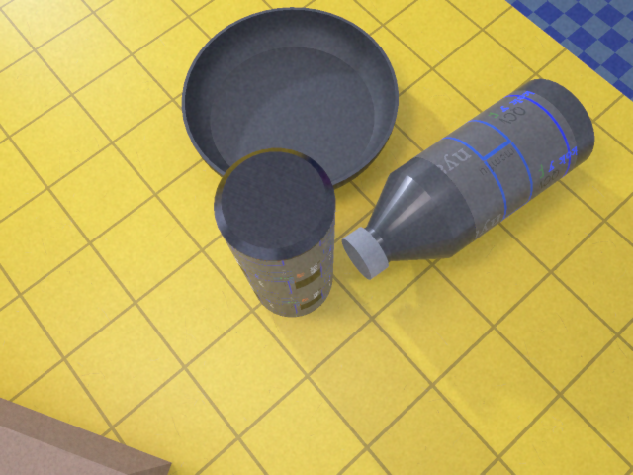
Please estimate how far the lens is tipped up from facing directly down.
around 19°
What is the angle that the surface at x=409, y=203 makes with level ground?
around 32°
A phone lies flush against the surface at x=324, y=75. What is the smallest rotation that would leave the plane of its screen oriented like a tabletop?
around 0°
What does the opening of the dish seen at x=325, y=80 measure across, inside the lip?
around 145 mm
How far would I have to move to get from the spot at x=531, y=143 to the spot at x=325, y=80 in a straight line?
around 161 mm
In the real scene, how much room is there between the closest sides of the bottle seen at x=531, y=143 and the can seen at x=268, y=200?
around 9 mm
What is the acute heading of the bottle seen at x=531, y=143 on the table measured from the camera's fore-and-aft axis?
around 58°
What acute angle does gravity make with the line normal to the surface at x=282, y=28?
around 64°
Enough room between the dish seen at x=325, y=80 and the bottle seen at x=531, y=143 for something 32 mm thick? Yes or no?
no
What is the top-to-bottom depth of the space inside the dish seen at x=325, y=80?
around 26 mm
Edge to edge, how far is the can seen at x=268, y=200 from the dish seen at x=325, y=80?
around 22 mm
